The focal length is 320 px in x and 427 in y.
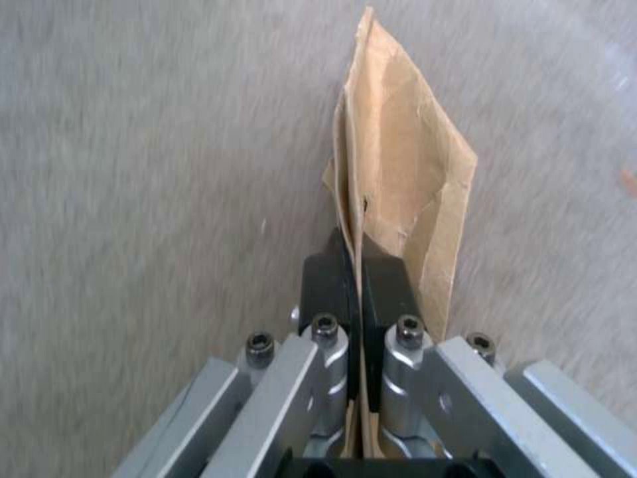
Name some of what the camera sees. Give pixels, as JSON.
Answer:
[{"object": "floor", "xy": [132, 200]}, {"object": "paper bag", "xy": [405, 174]}]

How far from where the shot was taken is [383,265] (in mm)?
118

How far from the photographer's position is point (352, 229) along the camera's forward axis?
13.0cm

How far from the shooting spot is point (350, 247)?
0.13 meters
